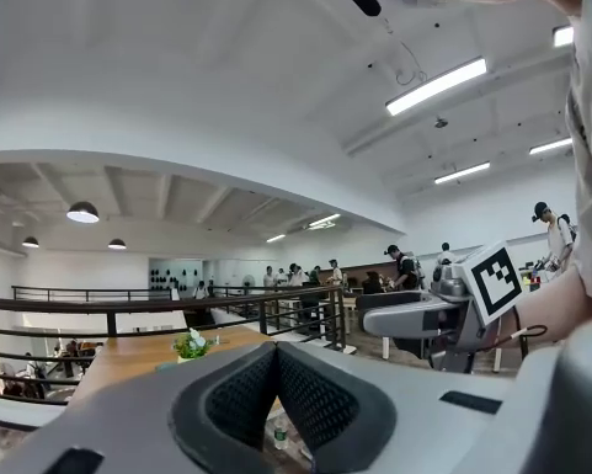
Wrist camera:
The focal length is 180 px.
The point at (x=324, y=96) is how far from the camera? Round it. Answer in a sentence.
The camera is 8 feet from the point at (x=324, y=96).
Where along the depth axis is the point at (x=168, y=156), counting from the camera? Round it. Answer in a sentence.
The depth is 4 feet.
Tell me how far it is between the point at (x=350, y=138) and the point at (x=324, y=96). Round it. Answer in a sentence.
It's about 3 feet.
